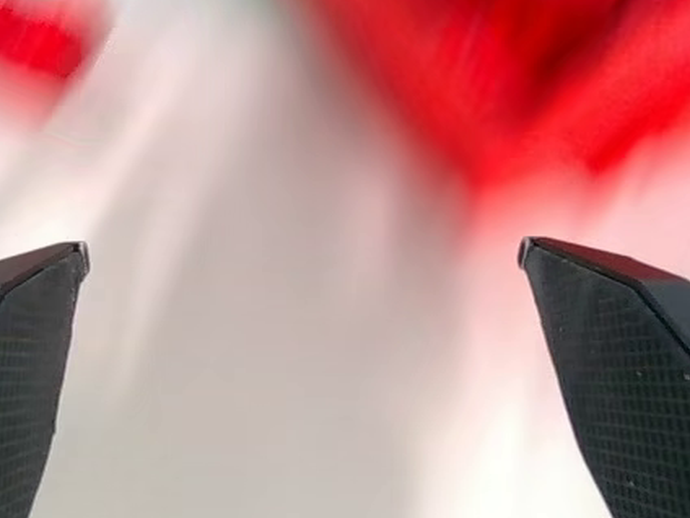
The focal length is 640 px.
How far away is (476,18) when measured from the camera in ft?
0.69

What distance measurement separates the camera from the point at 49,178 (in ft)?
0.59

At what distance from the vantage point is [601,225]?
0.657 feet

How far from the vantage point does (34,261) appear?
0.277 ft

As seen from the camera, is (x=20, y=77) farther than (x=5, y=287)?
Yes

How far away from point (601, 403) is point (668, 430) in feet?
0.04

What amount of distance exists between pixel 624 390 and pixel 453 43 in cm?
15.4

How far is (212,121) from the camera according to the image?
0.670ft

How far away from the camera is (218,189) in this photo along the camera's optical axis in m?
0.19

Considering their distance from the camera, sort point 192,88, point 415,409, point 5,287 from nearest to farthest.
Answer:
point 5,287
point 415,409
point 192,88

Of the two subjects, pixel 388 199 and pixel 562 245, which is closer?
pixel 562 245

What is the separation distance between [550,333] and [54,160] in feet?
0.49

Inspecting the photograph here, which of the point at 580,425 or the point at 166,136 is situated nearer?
the point at 580,425

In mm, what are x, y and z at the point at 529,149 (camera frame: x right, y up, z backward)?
(46, 28, -167)

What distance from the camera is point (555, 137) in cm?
17.1

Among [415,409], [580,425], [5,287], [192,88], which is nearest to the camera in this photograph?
[5,287]

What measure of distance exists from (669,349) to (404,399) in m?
0.10

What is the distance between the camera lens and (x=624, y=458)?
8.2 cm

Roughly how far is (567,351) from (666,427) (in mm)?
23

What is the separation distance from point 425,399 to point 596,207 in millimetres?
85

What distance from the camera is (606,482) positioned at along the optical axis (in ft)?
0.28

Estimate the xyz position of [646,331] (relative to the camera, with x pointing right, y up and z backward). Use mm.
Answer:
(34, -8, -77)

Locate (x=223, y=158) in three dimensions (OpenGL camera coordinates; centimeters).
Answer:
(-3.8, 3.1, -19.7)
